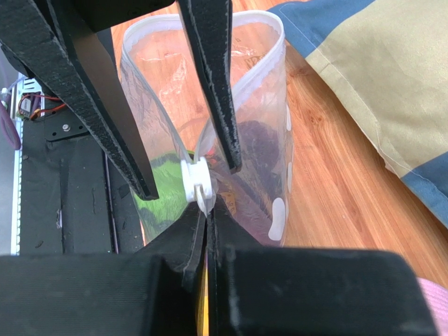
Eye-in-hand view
How far off is the small white slider @ (197, 181) from whoever took this picture? In mm, please. Reply in plain English.
Answer:
111 millimetres from the camera.
which of the surface at (65, 197) and the surface at (0, 87) does the camera see from farther away
Reply in plain English.
Answer:
The surface at (0, 87) is more distant.
Checking: how far is the surface at (194, 21) from my camera right now? In mm, please. Reply in plain English.
Answer:
Estimated at 85 millimetres.
What depth does the camera see the surface at (54, 74) at? In mm, please. Reply in plain English.
Answer:
It's 84 millimetres away.
How far away from the viewer does the surface at (311, 147) sit? In mm, please. Reply in plain English.
Answer:
427 millimetres, roughly.
